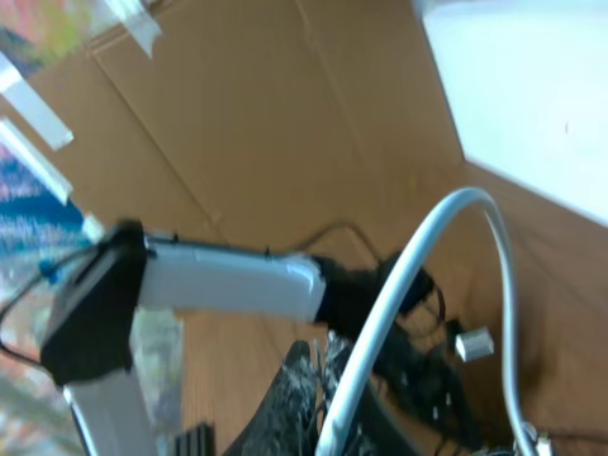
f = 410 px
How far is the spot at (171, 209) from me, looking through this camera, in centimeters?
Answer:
Along the camera's viewing axis, the spot at (171, 209) is 90.7 cm out.
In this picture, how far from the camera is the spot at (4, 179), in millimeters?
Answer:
The camera is separated from the spot at (4, 179) by 808 mm.
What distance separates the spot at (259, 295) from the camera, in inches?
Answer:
The spot at (259, 295) is at a depth of 15.1 in.
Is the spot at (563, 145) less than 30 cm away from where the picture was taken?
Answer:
No
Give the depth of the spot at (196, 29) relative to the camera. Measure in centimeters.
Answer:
The estimated depth of the spot at (196, 29) from the camera is 77.0 cm.
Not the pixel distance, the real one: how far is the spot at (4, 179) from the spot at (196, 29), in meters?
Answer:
The segment joining the spot at (4, 179) and the spot at (196, 29) has a length of 0.477 m.
